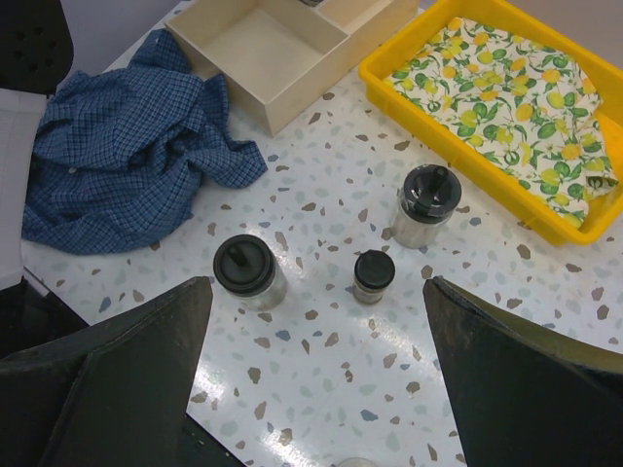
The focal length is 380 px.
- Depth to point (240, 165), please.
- Approximately 0.524 meters
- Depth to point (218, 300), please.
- Approximately 0.489 meters
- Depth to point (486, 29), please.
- Approximately 0.578 meters
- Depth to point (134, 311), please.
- Approximately 0.104 meters
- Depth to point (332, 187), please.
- Approximately 0.536 meters
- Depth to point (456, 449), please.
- Approximately 0.418 meters
